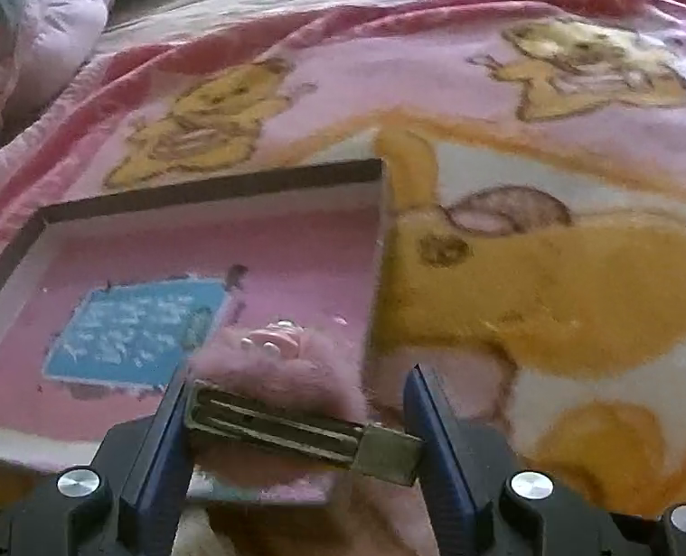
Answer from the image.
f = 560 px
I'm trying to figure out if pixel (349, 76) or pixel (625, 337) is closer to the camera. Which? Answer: Pretty sure it's pixel (625, 337).
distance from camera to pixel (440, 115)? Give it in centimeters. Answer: About 43.5 cm from the camera.
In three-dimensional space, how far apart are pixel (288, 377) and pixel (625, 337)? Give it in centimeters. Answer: It's about 21.3 cm.
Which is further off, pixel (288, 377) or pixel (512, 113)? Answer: Pixel (512, 113) is farther.
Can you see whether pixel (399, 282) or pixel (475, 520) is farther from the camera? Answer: Farther: pixel (399, 282)
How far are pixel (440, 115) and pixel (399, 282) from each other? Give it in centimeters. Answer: It's about 18.5 cm.
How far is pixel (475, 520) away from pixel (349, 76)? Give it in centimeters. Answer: It's about 51.0 cm.
